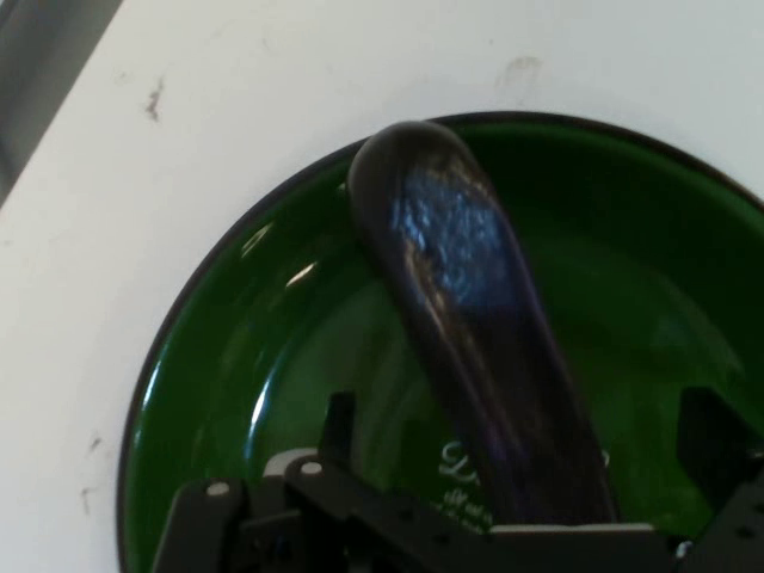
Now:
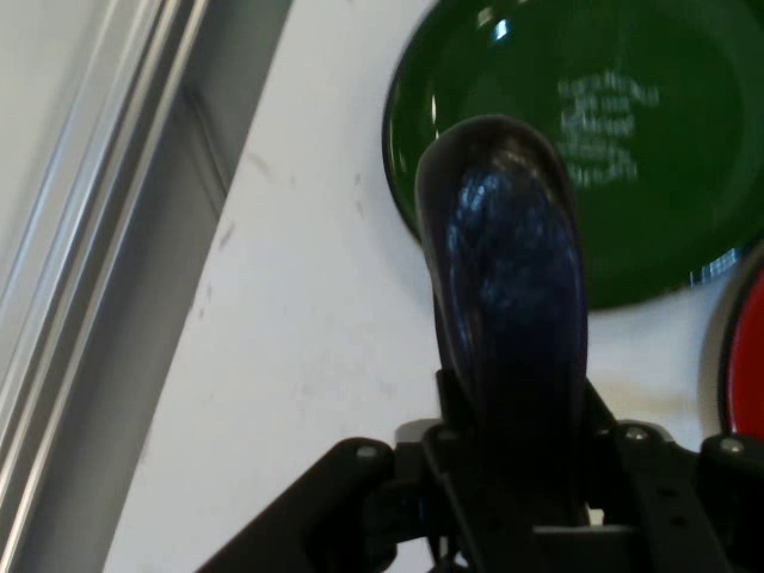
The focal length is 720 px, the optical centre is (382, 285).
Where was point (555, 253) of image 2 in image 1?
moved
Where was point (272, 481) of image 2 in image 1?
out of view
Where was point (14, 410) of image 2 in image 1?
out of view
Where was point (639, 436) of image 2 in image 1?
on the gripper
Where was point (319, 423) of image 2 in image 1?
out of view
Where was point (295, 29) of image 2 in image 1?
[59, 151]
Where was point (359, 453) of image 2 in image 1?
on the gripper
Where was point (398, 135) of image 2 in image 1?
[161, 413]
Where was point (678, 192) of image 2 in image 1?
out of view
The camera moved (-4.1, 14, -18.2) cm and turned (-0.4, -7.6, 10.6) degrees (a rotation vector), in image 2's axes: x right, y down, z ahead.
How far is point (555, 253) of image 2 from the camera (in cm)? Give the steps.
Match in image 1: it moved, so can't triangulate
Depth by eye ≈ 14.5 cm
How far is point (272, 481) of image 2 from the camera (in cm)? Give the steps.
Match in image 1: out of view, so can't triangulate
Depth by eye ≈ 44.2 cm
